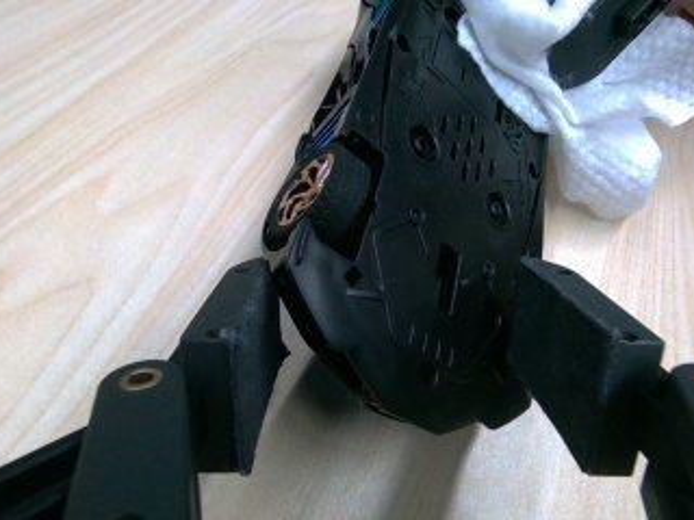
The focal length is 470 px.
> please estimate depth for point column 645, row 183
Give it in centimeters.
Somewhere near 14.2 centimeters.
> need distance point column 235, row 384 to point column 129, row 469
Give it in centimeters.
Best guess: 2.0 centimeters.
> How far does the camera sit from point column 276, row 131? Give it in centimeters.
About 16.7 centimeters.
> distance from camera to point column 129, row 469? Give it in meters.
That's 0.048 meters.
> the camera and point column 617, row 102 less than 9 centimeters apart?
no
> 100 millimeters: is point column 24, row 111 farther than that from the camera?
yes
